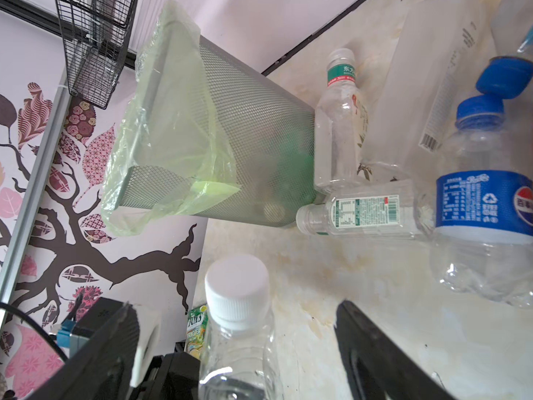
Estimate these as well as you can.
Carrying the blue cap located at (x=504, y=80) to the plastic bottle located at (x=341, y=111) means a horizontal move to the left in the frame.
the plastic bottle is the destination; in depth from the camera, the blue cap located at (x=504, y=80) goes farther
